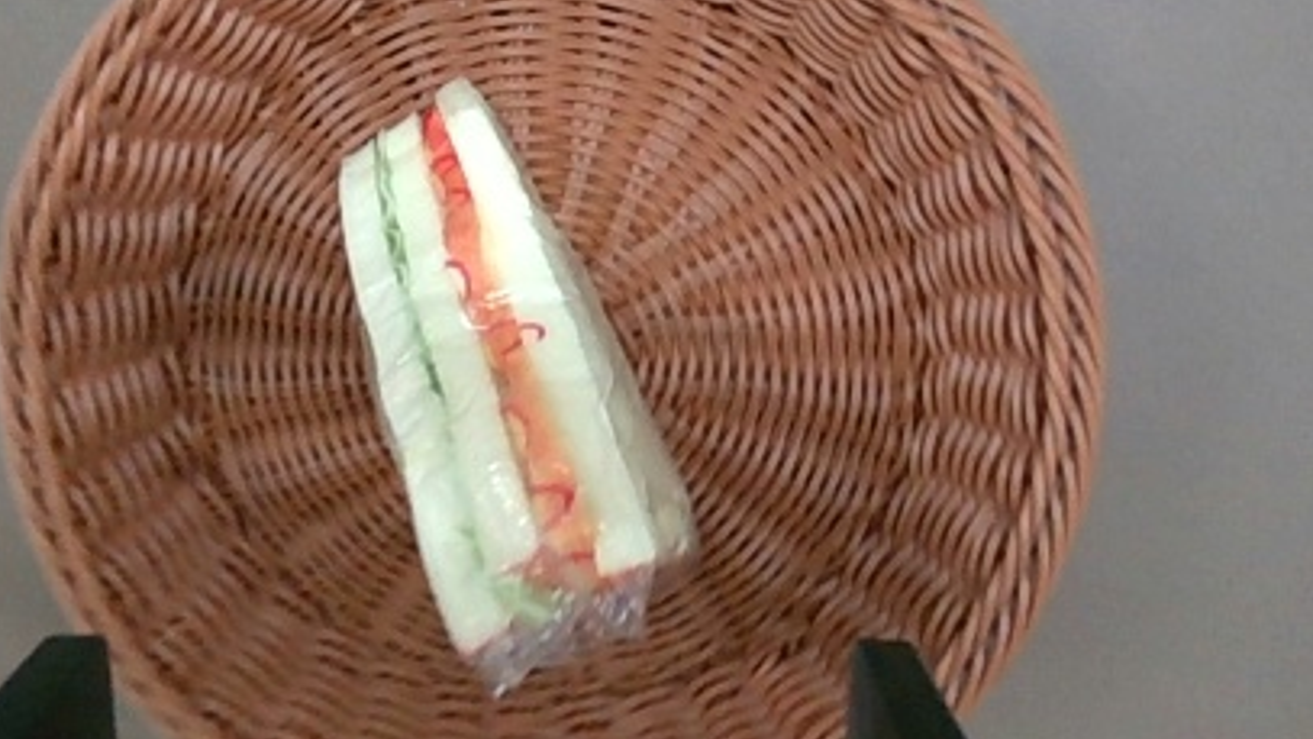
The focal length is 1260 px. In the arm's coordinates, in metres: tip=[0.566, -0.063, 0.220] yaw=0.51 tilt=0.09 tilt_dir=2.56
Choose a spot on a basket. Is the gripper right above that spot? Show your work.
Basket: at (791, 146)
Spot straight below the gripper: (544, 461)
Offset right in the picture: about 0.065 m
Offset up in the picture: about 0.067 m
Picture right, in the arm's axes = (cos(yaw), sin(yaw)) = (cos(0.51), sin(0.51)) = (0.873, 0.488)
Picture up, in the arm's axes = (-sin(yaw), cos(yaw)) = (-0.488, 0.873)
Move = offset right * picture right + offset up * picture up = 0.065 * (0.873, 0.488) + 0.067 * (-0.488, 0.873) = (0.024, 0.090) m
New position = tip + move = (0.566, -0.063) + (0.024, 0.090) = (0.590, 0.027) m
Distance to move = sqrt(0.024^2 + 0.090^2) = 0.093 m
Lined up (within 0.02 m)? 0.093 >= 0.02, so no
